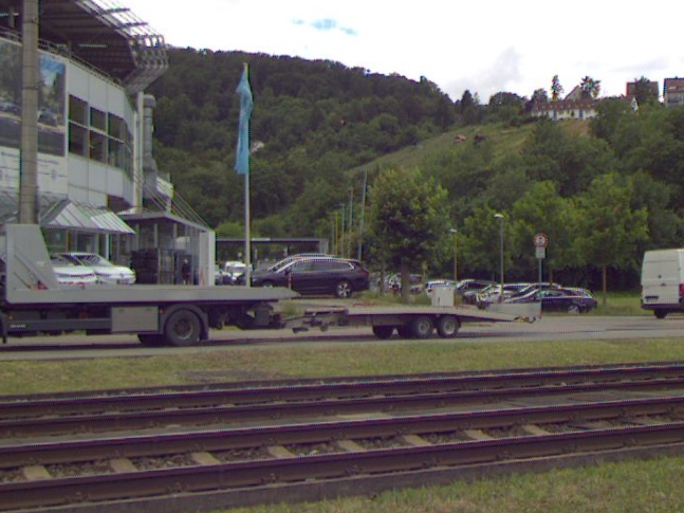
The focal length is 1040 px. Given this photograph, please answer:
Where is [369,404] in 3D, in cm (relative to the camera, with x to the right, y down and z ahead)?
(27, 140, 1027)

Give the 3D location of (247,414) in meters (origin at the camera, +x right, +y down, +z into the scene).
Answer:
(-0.89, 1.42, 9.80)

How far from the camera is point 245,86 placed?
29.5 meters

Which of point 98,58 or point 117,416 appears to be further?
point 98,58

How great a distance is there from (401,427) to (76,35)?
1851 inches

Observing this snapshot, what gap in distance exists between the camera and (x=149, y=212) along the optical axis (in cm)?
7682

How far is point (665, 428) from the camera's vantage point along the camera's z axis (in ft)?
29.2

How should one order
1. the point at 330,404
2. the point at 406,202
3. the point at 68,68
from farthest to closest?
the point at 68,68 > the point at 406,202 > the point at 330,404

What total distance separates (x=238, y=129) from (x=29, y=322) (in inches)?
361

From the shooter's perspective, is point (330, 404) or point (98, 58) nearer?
point (330, 404)

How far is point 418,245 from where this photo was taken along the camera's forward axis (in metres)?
38.9

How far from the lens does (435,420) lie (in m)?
9.63

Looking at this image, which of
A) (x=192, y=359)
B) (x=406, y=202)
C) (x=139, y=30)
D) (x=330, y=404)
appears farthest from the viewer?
(x=139, y=30)

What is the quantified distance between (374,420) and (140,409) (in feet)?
7.53

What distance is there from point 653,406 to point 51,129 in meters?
36.5

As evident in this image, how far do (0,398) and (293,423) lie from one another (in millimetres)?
3628

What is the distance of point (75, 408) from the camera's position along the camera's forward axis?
382 inches

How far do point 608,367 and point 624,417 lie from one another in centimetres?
457

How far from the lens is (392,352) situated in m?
15.1

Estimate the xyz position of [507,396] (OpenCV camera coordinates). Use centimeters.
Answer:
(172, 139, 1077)

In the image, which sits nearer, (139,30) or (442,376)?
(442,376)

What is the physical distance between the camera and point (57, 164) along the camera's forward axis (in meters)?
43.6

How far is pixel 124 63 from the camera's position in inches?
2361
